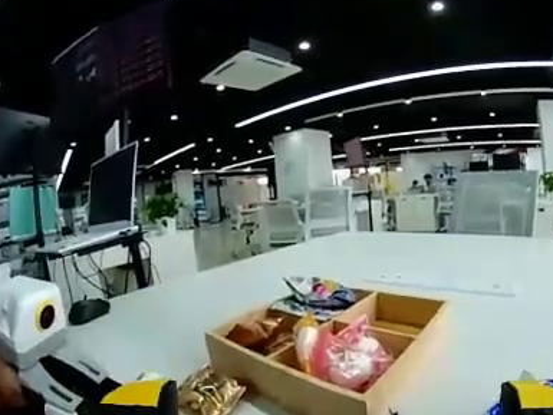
Which has the lower depth value, the spot at pixel (371, 247) or the spot at pixel (489, 201)?
spot at pixel (371, 247)
what depth is the spot at pixel (151, 164) at
In feet, please.
19.6
Along the viewing direction, how far away is the spot at pixel (339, 158)? In feet, please.
19.9
distance camera the spot at pixel (265, 135)
In feet, please.
19.0
